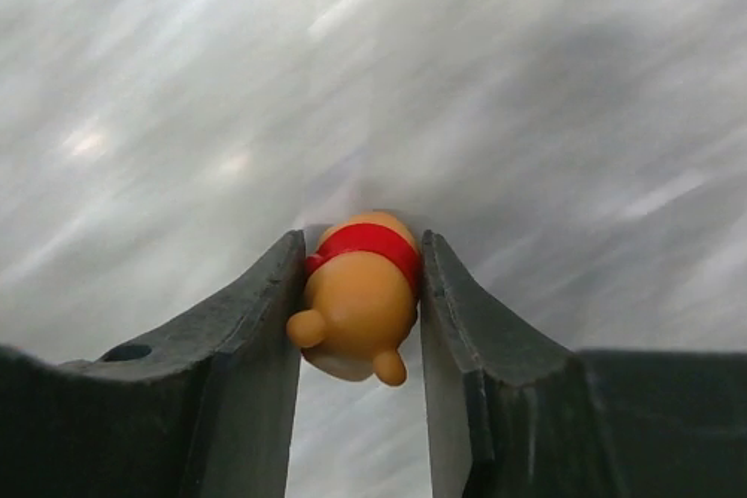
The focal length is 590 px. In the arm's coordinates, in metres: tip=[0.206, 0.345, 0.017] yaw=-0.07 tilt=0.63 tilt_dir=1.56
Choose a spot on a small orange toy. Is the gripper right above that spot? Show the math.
Small orange toy: pixel (354, 324)
Going straight down, the gripper lands at: (365, 240)
Offset right in the picture: about 0.003 m
Offset up in the picture: about 0.001 m
Picture right, in the arm's axes = (cos(yaw), sin(yaw)) = (cos(-0.07), sin(-0.07)) = (0.998, -0.070)
Picture up, in the arm's axes = (-sin(yaw), cos(yaw)) = (0.070, 0.998)
Move = offset right * picture right + offset up * picture up = 0.003 * (0.998, -0.070) + 0.001 * (0.070, 0.998) = (0.003, 0.001) m
Goal = tip + move = (0.206, 0.345) + (0.003, 0.001) = (0.209, 0.346) m
Distance to move = sqrt(0.003^2 + 0.001^2) = 0.003 m
Lined up (within 0.02 m)? 0.003 < 0.02, so yes
